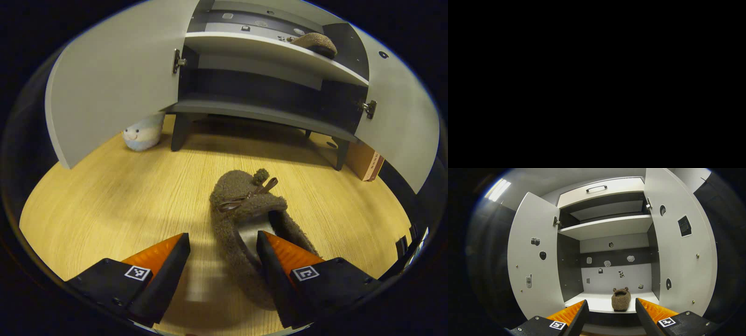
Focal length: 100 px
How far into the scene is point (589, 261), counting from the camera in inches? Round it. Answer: roughly 28 in
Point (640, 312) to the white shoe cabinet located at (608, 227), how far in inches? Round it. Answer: roughly 19 in
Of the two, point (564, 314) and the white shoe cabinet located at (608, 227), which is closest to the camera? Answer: point (564, 314)
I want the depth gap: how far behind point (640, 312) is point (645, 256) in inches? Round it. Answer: roughly 19 in
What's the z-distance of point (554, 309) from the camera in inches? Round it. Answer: roughly 14 in
